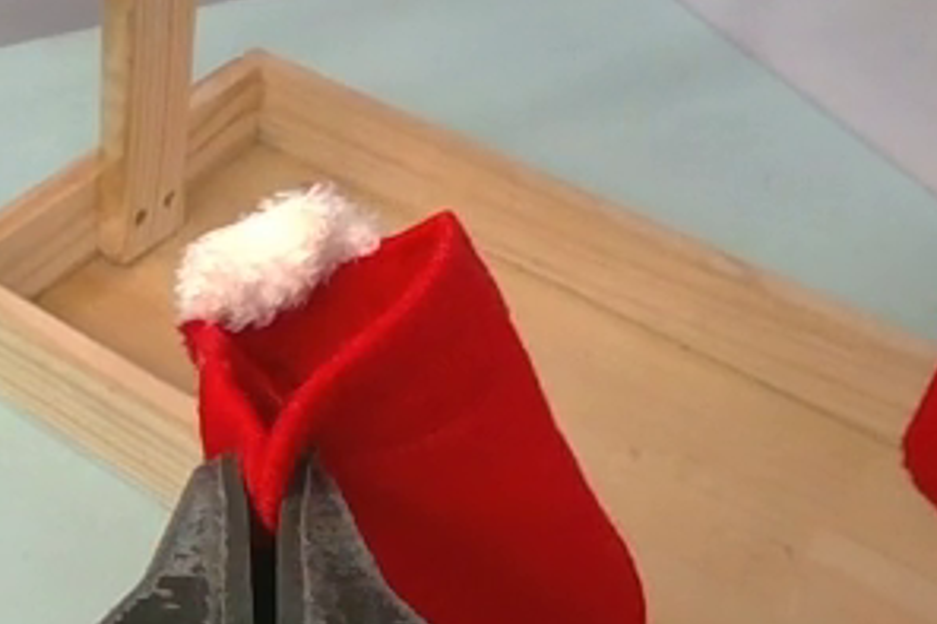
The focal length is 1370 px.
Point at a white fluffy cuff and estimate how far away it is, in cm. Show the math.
Location: (264, 258)
Endpoints: (179, 310), (358, 208)
Size in pixels = sqrt((358 - 179)**2 + (310 - 208)**2) = 206 px
True size ~ 2.6 cm
Distance from the camera = focal length * true size / size in pixels = 1370 * 2.6 / 206 = 17.3 cm
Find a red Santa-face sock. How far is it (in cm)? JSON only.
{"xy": [356, 353], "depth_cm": 14.4}
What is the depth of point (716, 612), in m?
0.521
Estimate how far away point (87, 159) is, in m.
0.634
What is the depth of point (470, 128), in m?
0.765
